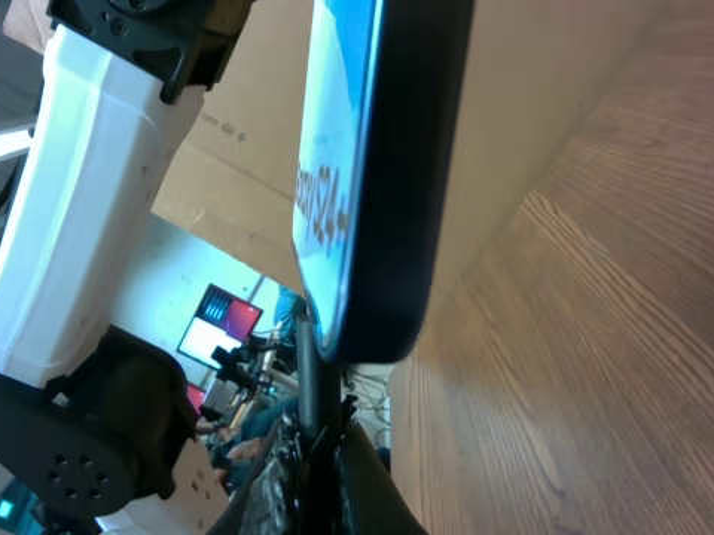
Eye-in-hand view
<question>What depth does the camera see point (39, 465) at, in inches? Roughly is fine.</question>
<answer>around 10 inches</answer>
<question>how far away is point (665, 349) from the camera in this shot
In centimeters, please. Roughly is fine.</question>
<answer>around 39 centimeters</answer>
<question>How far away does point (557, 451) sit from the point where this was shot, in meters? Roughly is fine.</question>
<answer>around 0.43 meters</answer>
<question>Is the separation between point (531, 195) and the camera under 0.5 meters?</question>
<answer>no</answer>
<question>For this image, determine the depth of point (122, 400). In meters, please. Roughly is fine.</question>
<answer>around 0.28 meters</answer>
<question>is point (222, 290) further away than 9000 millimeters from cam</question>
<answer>no</answer>
